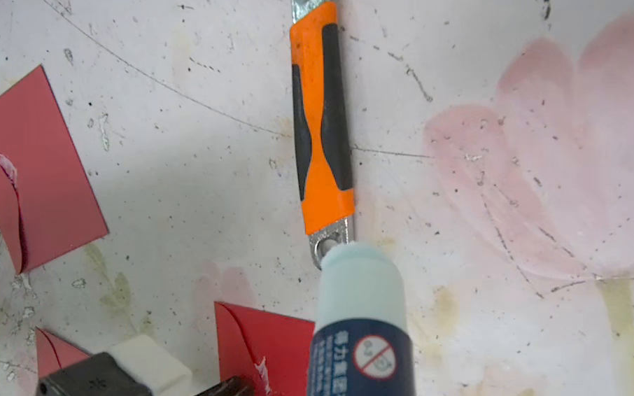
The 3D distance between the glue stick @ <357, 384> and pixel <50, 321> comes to 362mm.
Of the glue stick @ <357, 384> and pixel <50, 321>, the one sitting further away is pixel <50, 321>.
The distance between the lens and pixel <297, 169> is 241mm.
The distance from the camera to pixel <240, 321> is 289mm.
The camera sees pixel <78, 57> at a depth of 313mm.
